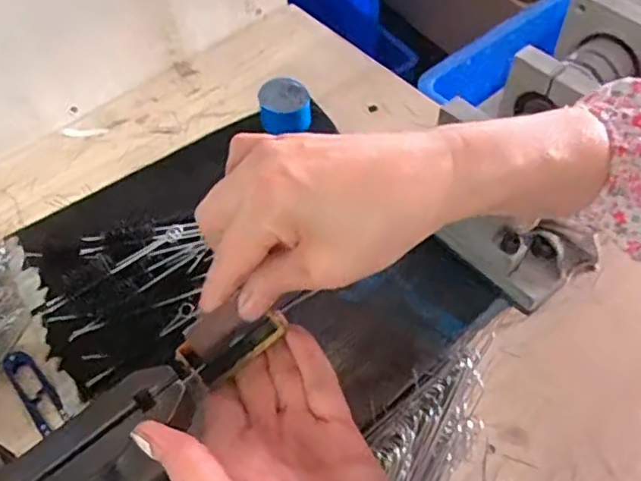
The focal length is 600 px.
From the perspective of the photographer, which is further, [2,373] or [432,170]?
[2,373]

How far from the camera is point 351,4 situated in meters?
1.328

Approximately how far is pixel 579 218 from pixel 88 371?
1.166 ft

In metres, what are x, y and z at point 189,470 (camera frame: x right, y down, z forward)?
(-0.052, 0.090, 0.235)

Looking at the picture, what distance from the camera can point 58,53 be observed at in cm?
55.6

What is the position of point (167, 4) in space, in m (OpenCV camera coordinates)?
(-0.157, -0.242, 0.611)

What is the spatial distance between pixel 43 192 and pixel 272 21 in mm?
330

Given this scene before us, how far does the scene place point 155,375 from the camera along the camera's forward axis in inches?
11.67

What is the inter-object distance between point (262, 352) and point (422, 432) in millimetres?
163

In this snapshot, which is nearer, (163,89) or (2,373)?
(2,373)

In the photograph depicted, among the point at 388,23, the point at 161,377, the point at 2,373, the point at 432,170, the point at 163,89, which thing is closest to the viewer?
the point at 432,170

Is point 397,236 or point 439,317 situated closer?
point 397,236

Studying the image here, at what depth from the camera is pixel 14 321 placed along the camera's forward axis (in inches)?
18.86

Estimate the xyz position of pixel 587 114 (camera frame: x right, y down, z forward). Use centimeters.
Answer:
(12.5, -5.9, 28.5)

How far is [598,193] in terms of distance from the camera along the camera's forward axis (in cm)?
28.6

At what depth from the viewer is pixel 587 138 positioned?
0.274 m

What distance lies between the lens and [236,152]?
0.313 meters

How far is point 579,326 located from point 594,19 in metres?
0.230

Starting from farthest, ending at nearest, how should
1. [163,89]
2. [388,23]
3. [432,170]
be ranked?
[388,23] → [163,89] → [432,170]

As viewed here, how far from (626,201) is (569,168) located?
0.038m

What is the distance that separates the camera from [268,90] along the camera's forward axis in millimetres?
578

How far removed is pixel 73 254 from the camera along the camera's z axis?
49.1 cm

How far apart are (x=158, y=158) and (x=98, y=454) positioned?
1.220ft
